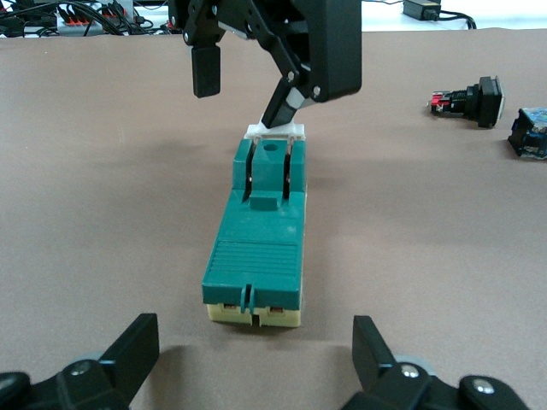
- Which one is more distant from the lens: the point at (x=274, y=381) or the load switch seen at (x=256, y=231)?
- the load switch seen at (x=256, y=231)
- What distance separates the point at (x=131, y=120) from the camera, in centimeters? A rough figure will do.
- approx. 35 cm
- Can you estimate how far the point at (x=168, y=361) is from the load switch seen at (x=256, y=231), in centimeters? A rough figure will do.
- approx. 7 cm
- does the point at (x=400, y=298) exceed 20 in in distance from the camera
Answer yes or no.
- no
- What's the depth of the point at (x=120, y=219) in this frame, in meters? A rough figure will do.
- approx. 0.22 m
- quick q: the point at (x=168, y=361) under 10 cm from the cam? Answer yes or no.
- no
